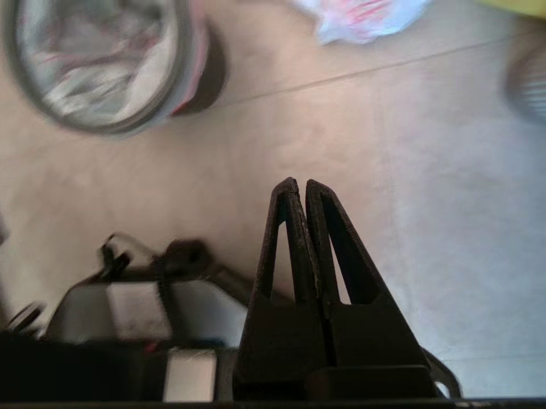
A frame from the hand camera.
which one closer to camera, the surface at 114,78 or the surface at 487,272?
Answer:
surface at 114,78
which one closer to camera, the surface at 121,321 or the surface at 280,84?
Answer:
surface at 121,321
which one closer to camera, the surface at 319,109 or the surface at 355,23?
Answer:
surface at 355,23
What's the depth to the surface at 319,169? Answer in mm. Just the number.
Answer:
716
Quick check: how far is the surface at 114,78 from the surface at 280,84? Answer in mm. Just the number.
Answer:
298
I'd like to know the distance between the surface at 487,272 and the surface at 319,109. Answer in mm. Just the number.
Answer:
454
